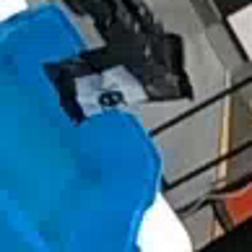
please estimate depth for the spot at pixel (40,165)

Depth: 64.5 cm.

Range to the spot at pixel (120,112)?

Close to 71.0 cm.

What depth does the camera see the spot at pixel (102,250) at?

The spot at pixel (102,250) sits about 55.5 cm away.

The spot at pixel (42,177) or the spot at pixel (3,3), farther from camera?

The spot at pixel (3,3) is the farther one.

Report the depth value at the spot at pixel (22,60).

Close to 67.5 cm.

